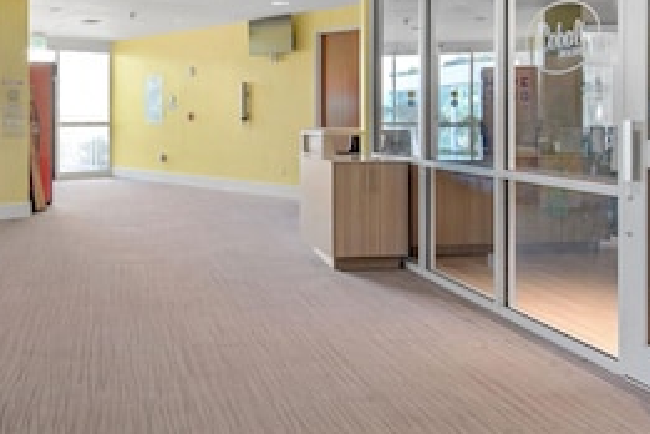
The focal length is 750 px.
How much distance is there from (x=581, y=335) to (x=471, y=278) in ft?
4.61

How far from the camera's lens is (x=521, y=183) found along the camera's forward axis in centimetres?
512

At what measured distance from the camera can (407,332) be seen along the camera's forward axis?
474 centimetres

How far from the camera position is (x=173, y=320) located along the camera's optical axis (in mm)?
4797

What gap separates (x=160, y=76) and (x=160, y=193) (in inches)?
105

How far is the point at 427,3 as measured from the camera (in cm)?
599

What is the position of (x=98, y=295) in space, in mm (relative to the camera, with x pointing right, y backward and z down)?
(-1641, -5339, 556)

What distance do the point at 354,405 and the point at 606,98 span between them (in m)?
2.20

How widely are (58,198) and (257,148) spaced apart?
10.7 feet

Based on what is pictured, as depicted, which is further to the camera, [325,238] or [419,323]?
[325,238]

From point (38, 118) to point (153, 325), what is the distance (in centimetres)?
636

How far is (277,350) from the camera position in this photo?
169 inches

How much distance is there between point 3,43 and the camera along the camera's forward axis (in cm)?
853

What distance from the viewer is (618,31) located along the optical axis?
3.96 metres

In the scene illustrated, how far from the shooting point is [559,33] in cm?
472

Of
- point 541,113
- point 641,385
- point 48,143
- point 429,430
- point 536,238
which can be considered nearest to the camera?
point 429,430

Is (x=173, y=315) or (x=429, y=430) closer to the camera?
(x=429, y=430)

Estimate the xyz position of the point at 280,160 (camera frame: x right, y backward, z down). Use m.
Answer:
(-0.75, -11.75, -0.90)

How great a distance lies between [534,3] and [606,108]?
95 centimetres

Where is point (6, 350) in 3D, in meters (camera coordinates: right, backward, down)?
(-1.75, -4.02, 0.72)

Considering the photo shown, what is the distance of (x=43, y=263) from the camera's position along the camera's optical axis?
642cm

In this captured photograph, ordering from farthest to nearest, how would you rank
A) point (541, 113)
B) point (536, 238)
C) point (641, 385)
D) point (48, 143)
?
point (48, 143), point (536, 238), point (541, 113), point (641, 385)

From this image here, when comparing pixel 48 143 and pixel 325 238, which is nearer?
pixel 325 238
